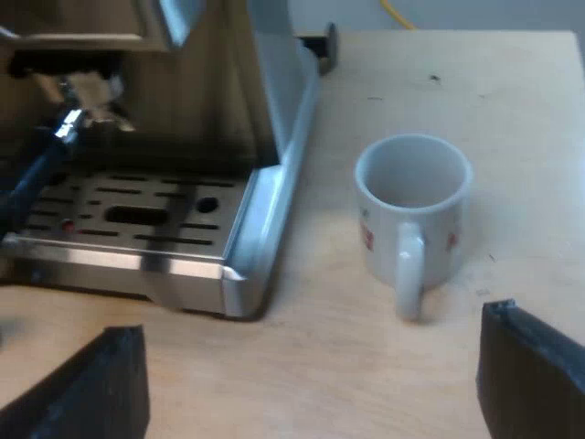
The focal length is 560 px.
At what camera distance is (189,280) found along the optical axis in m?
0.417

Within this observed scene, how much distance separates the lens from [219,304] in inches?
16.78

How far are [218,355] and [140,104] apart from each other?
0.714 ft

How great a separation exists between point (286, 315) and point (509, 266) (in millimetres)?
185

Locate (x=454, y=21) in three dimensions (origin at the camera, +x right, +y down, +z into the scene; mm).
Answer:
(332, -449, 1213)

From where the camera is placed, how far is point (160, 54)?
1.405 feet

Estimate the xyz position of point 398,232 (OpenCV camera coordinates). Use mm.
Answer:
(69, 2, 394)

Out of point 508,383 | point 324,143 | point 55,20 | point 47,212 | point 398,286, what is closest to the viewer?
point 508,383

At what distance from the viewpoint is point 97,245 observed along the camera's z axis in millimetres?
444

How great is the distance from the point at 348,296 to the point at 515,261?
140 mm

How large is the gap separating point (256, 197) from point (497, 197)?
0.220 m

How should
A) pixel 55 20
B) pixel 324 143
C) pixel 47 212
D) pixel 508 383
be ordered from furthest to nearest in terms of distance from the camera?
pixel 324 143, pixel 47 212, pixel 55 20, pixel 508 383

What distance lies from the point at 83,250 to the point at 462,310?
0.986 ft

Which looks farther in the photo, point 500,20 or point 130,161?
point 500,20

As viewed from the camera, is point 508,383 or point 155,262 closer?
point 508,383

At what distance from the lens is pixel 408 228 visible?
15.12 inches

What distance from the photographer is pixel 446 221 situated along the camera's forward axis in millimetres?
393

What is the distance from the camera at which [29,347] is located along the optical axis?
452 millimetres

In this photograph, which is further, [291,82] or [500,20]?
[500,20]

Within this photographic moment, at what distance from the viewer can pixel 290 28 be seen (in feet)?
1.680

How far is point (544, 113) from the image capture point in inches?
22.70

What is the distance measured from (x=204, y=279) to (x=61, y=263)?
122 millimetres

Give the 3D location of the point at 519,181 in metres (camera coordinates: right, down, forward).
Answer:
(0.202, -0.044, 0.518)
